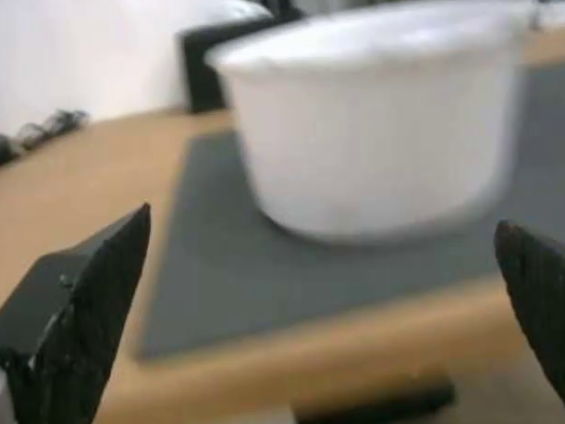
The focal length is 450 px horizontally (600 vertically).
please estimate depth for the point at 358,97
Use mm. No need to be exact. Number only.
245
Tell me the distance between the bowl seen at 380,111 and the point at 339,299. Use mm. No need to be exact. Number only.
81
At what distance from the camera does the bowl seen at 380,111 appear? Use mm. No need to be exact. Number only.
246
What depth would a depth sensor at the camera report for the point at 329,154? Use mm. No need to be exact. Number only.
265
